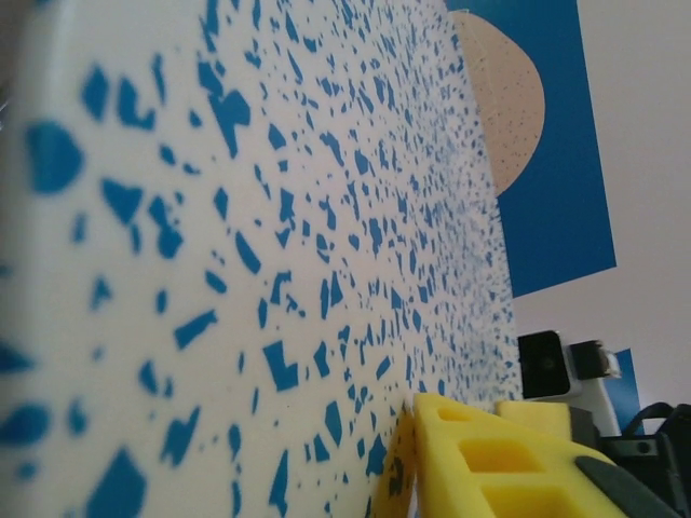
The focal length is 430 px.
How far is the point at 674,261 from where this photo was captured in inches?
23.50

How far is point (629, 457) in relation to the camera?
0.223 m

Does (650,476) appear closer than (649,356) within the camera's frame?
Yes

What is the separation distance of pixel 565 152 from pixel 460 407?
22.29 inches

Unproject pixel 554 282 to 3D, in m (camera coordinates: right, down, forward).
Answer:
(0.285, 0.033, 0.579)

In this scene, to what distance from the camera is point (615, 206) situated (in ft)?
1.882

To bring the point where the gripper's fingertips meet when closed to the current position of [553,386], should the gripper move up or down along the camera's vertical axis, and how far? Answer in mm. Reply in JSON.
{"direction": "down", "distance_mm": 47}

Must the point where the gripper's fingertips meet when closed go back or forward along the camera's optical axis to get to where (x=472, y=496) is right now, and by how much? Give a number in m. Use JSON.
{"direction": "back", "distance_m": 0.038}

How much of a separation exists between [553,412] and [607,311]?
1.584 ft

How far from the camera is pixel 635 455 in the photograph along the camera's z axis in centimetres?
22.1

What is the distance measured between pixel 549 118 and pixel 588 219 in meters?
0.148

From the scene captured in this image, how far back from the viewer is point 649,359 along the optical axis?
0.615 m

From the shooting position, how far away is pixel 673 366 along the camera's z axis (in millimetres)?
622

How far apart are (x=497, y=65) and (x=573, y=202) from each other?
8.12 inches

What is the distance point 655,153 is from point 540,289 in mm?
241

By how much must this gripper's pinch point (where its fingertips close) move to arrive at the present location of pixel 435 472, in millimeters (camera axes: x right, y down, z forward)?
(12, -3, -31)

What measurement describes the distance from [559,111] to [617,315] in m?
0.297

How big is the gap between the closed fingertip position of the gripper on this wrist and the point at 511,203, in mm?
519

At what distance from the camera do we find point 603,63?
54.1cm

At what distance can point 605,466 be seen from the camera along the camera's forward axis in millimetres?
62

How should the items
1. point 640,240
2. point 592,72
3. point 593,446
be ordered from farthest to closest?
point 640,240 > point 592,72 > point 593,446

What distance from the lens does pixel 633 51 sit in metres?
0.543

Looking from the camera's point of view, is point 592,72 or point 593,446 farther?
point 592,72

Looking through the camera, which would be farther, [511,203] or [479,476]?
[511,203]

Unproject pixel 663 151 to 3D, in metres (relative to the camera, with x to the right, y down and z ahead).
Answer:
(0.430, -0.145, 0.570)

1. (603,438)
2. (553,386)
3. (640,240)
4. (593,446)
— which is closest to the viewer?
(593,446)

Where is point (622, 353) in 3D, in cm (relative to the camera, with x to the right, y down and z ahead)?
(39.9, 13.8, 60.8)
